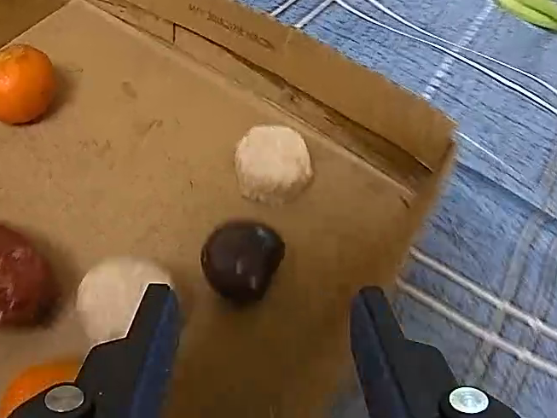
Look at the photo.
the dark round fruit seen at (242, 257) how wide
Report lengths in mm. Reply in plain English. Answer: Edge to edge, the dark round fruit seen at (242, 257) spans 23 mm.
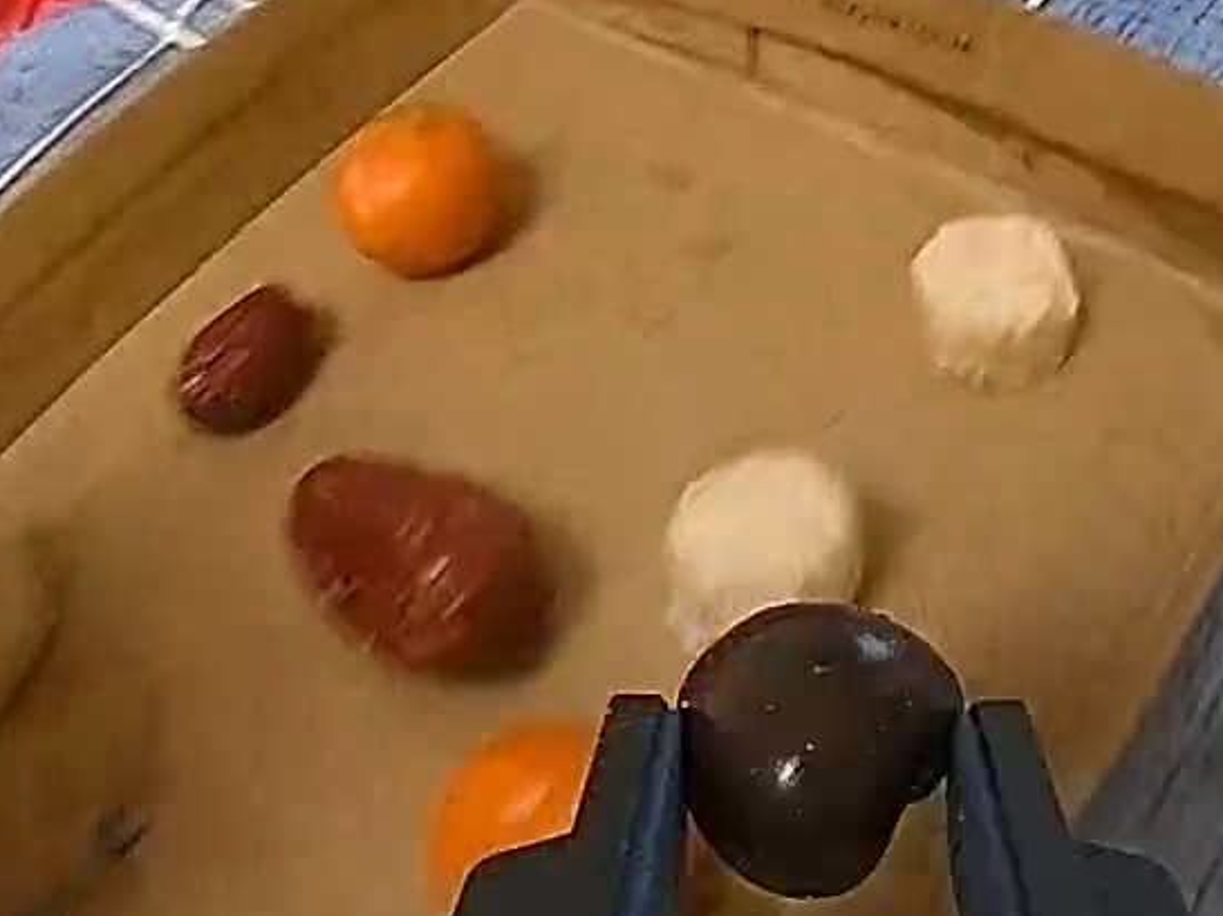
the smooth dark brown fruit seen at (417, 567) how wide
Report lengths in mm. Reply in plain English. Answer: Edge to edge, the smooth dark brown fruit seen at (417, 567) spans 27 mm.
